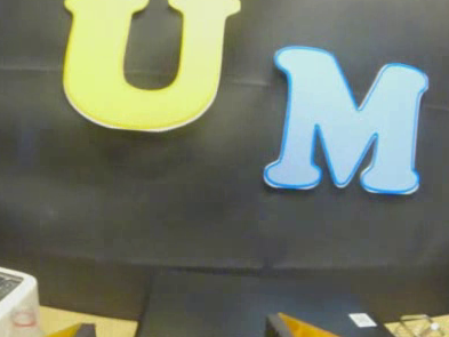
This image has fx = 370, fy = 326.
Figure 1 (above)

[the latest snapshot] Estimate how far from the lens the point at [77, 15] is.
About 25.4 inches
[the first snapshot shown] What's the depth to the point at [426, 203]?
About 29.6 inches
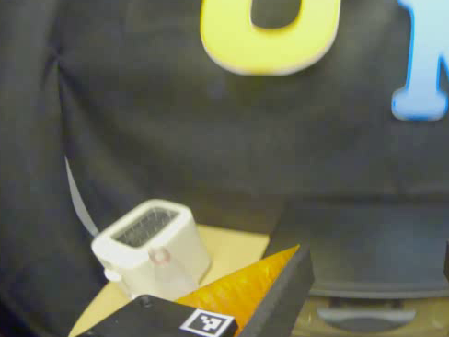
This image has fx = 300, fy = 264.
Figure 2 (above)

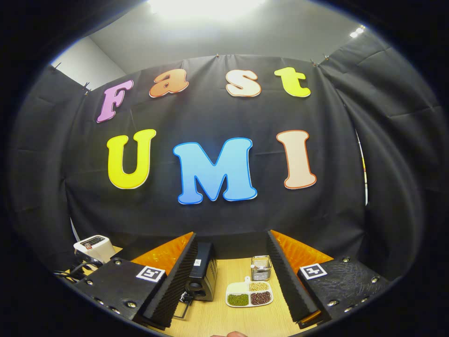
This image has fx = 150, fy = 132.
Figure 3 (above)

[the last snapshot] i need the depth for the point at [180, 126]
About 25.2 inches
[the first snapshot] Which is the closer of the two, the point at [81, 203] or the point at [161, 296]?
The point at [161, 296]
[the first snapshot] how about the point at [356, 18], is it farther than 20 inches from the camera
Yes
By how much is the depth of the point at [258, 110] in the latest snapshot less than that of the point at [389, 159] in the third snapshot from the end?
3.8 inches
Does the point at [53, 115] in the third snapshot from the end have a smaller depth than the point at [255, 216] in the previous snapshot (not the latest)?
Yes
